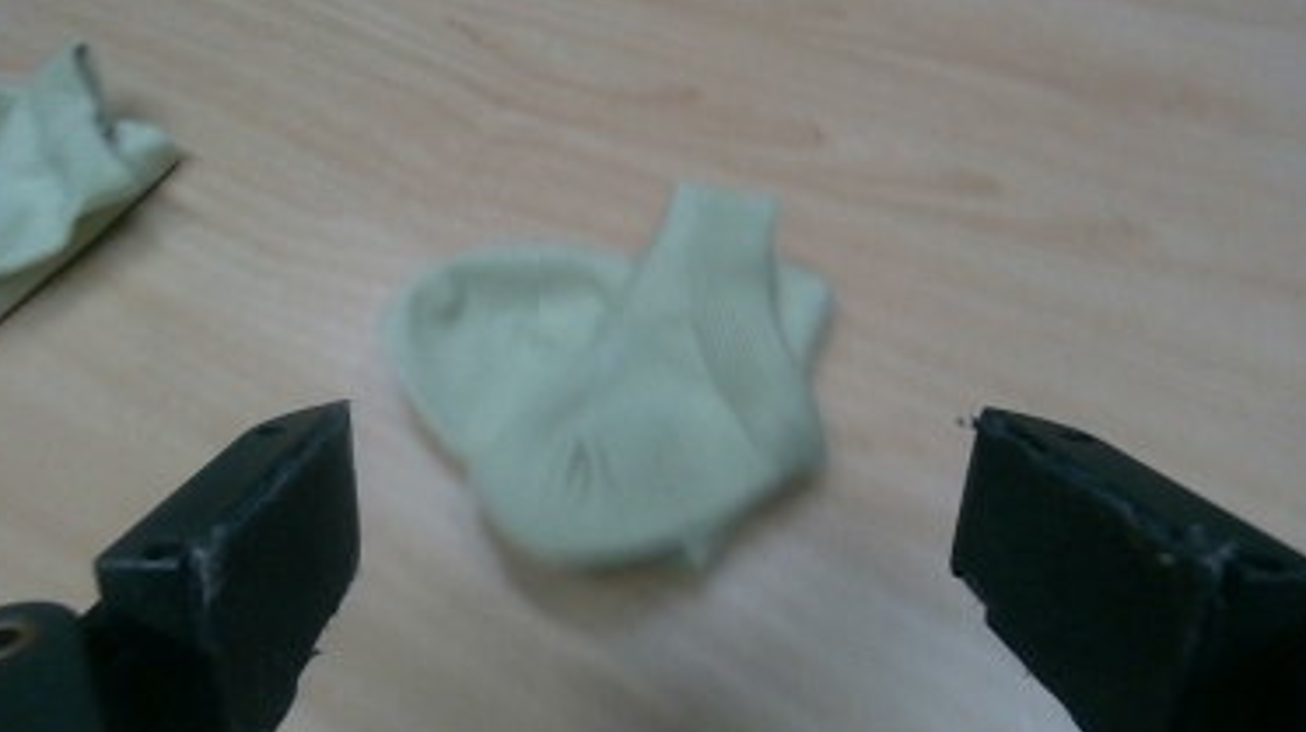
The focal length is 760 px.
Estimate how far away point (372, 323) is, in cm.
19.7
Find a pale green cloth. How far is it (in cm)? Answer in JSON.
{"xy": [603, 369], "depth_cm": 18.5}
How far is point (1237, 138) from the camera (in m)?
0.214
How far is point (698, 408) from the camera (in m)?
0.176
